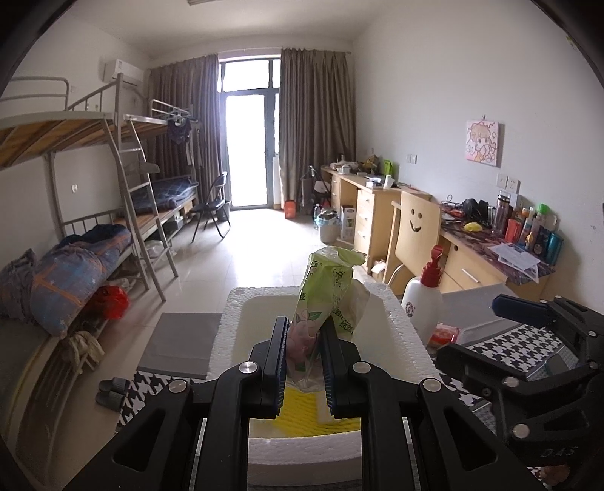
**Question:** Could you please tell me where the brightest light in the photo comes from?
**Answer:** The glass door at the back

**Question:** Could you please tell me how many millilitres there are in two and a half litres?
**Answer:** There are 2,500 millilitres in two and a half litres.

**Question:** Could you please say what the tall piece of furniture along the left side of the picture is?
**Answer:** It is a metal-framed bunk bed with a ladder.

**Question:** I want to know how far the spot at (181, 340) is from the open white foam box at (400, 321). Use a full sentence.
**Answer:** Measured in 3D, the distance from the spot at (181, 340) to the open white foam box at (400, 321) is 37 centimetres.

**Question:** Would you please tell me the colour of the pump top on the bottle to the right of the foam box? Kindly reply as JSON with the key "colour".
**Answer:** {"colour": "red"}

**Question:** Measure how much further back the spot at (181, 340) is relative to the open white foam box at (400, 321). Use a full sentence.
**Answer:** In this image, the spot at (181, 340) is behind the open white foam box at (400, 321) by roughly 17 centimetres.

